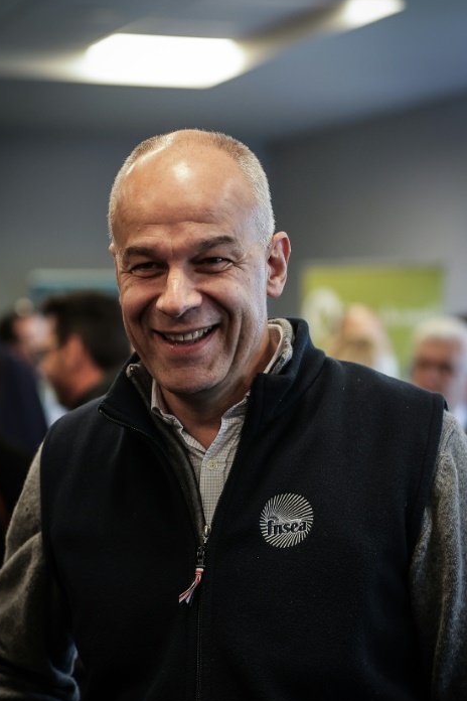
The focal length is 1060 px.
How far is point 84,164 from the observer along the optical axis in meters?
10.0

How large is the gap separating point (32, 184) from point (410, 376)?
572cm

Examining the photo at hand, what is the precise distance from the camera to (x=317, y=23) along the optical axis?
20.5ft

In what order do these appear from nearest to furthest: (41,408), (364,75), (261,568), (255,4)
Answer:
(261,568), (41,408), (255,4), (364,75)

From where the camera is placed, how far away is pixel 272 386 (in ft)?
5.15

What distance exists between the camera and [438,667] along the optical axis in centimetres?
152

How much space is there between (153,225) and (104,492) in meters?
0.43

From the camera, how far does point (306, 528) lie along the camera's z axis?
4.97 ft

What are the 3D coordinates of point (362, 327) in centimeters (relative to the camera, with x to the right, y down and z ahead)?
(73, -13, 596)

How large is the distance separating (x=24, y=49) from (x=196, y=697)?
6015mm

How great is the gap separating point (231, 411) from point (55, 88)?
6786 millimetres

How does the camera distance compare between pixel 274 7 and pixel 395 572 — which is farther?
pixel 274 7

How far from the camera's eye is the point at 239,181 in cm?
160

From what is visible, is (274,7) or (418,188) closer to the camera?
(274,7)

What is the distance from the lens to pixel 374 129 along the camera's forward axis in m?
9.08

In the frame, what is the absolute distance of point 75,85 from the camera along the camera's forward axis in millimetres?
7857

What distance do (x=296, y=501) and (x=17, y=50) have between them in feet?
19.4

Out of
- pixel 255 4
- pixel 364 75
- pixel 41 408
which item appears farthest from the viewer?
pixel 364 75

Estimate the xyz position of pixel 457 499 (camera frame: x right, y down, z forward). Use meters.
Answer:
(0.32, 0.21, 1.52)

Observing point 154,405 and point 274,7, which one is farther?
point 274,7

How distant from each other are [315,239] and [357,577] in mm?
8726

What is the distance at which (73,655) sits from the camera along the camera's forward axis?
1812mm

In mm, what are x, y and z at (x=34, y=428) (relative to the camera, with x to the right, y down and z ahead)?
(-818, 321, 4351)
